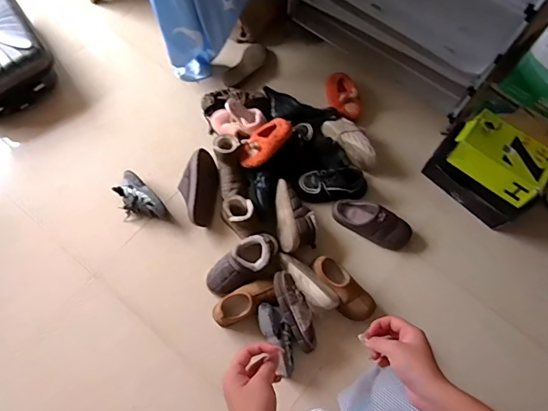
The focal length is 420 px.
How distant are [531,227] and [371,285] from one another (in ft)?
2.04

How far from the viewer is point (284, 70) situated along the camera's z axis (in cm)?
200.9

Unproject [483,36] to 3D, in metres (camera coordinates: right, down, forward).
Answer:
(0.630, -0.509, 1.263)

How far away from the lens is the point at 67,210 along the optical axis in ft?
5.06

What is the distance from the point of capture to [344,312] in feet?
4.62

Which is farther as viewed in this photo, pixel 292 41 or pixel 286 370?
pixel 292 41

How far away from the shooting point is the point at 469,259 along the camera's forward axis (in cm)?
156.1

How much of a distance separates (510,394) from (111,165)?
1.72m

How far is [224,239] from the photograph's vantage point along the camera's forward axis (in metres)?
1.53

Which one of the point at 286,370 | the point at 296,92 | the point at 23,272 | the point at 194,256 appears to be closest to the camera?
the point at 286,370

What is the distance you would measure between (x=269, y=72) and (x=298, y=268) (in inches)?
36.16

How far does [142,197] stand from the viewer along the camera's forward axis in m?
1.49

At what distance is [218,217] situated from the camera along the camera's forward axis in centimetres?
154.7

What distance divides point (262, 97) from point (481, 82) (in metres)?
0.80

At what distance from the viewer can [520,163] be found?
1.38 meters

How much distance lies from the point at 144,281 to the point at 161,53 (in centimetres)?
99.4

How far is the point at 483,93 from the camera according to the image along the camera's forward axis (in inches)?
57.79

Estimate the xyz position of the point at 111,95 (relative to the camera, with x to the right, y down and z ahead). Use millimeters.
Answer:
(-697, -469, 1795)

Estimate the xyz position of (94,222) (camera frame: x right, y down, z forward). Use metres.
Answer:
(-0.653, 0.062, 1.528)

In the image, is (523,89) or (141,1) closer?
(523,89)

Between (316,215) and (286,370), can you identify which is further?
(316,215)

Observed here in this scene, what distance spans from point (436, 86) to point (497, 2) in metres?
0.47

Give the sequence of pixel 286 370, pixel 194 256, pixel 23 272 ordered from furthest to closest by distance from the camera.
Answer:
1. pixel 23 272
2. pixel 194 256
3. pixel 286 370
